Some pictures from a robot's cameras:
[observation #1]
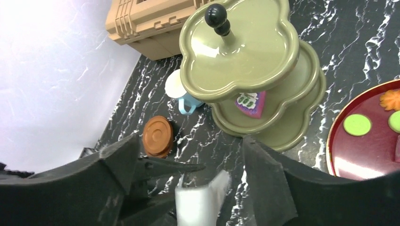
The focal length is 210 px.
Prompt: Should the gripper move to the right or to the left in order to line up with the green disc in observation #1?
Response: right

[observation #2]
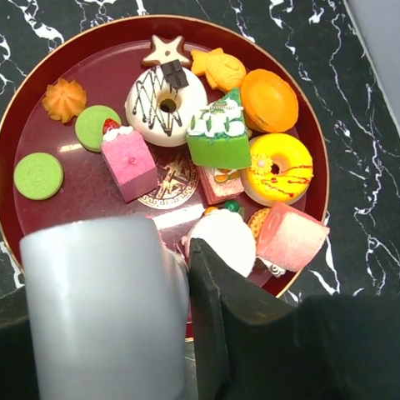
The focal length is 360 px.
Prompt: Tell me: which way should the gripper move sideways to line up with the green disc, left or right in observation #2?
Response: left

